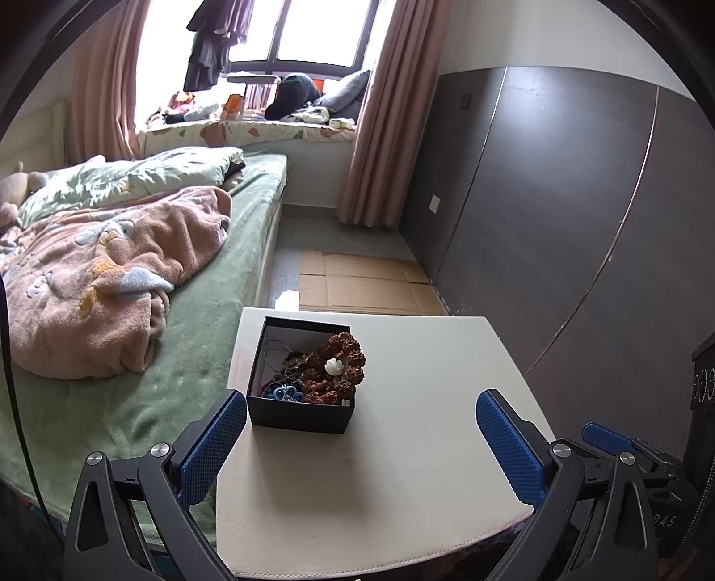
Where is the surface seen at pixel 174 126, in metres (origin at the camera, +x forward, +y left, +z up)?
(1.174, 1.203, 1.196)

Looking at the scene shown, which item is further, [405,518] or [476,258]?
[476,258]

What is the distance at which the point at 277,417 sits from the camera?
0.25 metres

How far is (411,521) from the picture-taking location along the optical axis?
0.21 meters

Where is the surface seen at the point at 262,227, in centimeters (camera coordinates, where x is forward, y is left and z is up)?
(68.9, 26.3, 22.7)

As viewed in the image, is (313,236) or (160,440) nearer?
(160,440)

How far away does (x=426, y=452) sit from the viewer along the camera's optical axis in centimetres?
27.8

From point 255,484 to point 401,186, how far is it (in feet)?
5.70

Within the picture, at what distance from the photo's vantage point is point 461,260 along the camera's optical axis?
1.15m

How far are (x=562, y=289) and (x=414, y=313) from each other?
0.67 meters

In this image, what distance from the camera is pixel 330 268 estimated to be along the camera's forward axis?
1361 millimetres

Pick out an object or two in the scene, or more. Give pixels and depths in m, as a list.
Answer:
- table [402, 483]: 0.245 m
- bed [134, 402]: 0.231 m
- black box [300, 417]: 0.253 m

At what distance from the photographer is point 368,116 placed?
1263mm

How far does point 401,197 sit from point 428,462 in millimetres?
1688

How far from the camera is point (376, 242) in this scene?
1686 millimetres

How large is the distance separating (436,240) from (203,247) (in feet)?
3.90

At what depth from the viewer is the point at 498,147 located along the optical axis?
0.86 metres

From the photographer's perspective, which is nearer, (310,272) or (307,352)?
(307,352)
